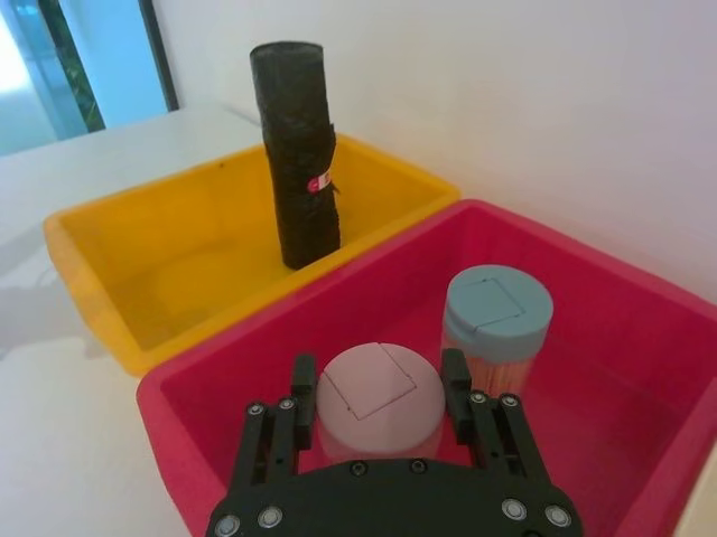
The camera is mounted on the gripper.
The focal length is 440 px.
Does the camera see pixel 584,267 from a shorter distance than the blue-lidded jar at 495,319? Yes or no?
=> No
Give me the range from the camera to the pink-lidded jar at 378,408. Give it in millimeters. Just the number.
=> 162
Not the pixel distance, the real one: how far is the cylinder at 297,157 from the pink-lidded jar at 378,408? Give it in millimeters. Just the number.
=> 188
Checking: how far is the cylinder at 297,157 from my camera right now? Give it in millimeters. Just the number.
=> 294
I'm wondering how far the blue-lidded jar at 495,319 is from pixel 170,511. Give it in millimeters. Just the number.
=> 186
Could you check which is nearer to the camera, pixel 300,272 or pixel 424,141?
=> pixel 300,272
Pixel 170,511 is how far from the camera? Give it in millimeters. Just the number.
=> 220
